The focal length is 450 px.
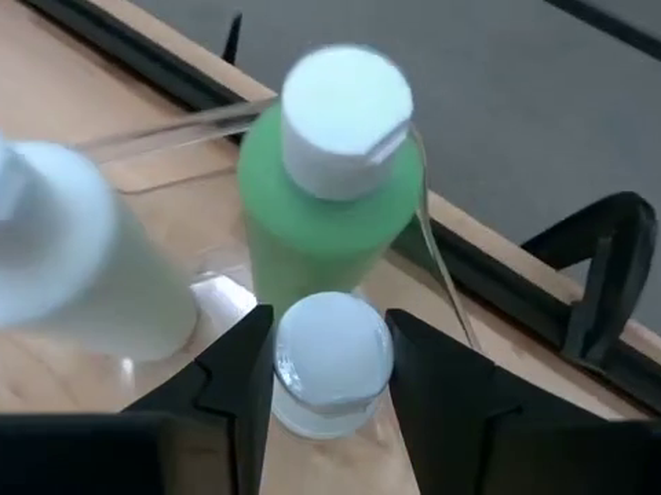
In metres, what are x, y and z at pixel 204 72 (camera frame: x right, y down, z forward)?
(-0.079, -0.110, 0.274)

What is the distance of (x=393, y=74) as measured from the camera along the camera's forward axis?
0.313 ft

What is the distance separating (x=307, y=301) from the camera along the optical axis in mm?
99

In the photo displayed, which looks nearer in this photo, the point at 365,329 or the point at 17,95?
the point at 365,329

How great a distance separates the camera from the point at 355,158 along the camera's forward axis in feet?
0.301

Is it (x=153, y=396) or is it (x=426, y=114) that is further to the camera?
(x=426, y=114)

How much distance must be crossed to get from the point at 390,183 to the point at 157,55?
216 mm

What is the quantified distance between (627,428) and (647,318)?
143.6cm

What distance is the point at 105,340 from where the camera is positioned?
5.73 inches

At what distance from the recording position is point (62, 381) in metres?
0.219

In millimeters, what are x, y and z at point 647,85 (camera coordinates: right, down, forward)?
(970, -497, 1464)

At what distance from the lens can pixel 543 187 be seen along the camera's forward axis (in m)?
1.315

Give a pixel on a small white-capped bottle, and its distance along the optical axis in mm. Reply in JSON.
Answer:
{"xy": [328, 354], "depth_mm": 94}

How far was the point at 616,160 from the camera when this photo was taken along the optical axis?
4.490 feet

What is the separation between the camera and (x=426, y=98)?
53.96 inches

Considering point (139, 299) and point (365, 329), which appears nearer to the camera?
point (365, 329)

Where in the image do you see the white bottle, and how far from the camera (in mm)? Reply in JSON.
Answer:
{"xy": [29, 248], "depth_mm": 95}

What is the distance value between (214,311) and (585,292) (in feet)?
0.649

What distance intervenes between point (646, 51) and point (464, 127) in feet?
2.227
